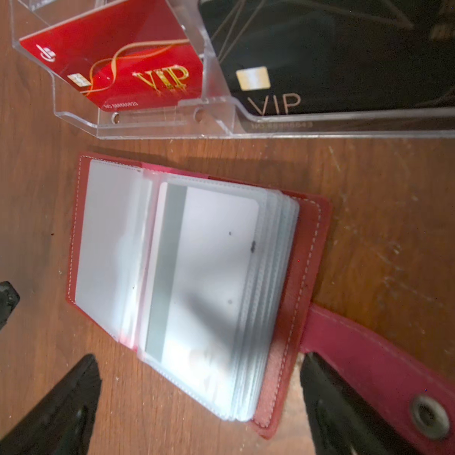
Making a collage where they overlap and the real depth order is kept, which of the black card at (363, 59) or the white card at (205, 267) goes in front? The black card.
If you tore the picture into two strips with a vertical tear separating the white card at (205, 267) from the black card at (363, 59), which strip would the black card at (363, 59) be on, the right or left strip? Right.
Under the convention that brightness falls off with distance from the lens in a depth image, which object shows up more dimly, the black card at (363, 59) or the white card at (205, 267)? The white card.
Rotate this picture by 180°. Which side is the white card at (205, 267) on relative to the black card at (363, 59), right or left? Right.
